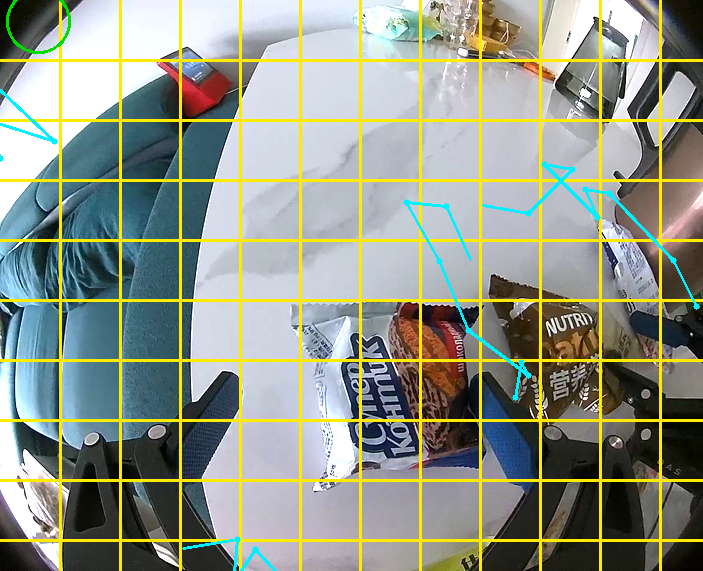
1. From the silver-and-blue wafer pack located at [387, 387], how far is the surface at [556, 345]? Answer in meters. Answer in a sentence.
The distance of the silver-and-blue wafer pack located at [387, 387] from the surface at [556, 345] is about 0.076 metres.
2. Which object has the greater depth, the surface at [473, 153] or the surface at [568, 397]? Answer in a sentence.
In terms of distance to the camera, between the surface at [473, 153] and the surface at [568, 397] the larger belongs to the surface at [473, 153].
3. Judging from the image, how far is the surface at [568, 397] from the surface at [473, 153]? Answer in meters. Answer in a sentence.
Measured in 3D, the distance from the surface at [568, 397] to the surface at [473, 153] is 0.199 metres.
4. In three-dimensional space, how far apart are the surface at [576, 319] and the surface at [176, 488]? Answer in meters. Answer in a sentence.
distance from the surface at [576, 319] to the surface at [176, 488] is roughly 0.157 metres
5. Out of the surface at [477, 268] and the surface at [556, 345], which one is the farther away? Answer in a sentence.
Of the surface at [477, 268] and the surface at [556, 345], the one farther from the camera is the surface at [477, 268].
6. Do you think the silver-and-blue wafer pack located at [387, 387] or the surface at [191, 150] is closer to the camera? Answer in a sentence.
Between the silver-and-blue wafer pack located at [387, 387] and the surface at [191, 150], the one that comes first in depth is the silver-and-blue wafer pack located at [387, 387].
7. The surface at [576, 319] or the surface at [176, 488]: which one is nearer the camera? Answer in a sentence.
Of the surface at [576, 319] and the surface at [176, 488], the one in front from the camera's view is the surface at [176, 488].
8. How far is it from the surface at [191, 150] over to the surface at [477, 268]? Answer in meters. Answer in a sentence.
From the surface at [191, 150] to the surface at [477, 268] it is 0.519 metres.
